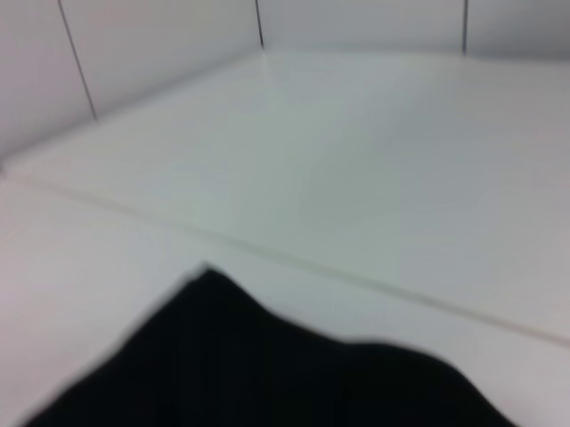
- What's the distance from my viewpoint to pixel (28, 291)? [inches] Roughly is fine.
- 19 in
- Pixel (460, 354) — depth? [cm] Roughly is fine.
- 34 cm
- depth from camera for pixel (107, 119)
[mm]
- 849 mm
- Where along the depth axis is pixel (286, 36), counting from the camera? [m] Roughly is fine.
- 1.01 m
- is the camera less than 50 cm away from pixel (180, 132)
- Nope
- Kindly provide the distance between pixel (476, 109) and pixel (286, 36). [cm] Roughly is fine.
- 44 cm
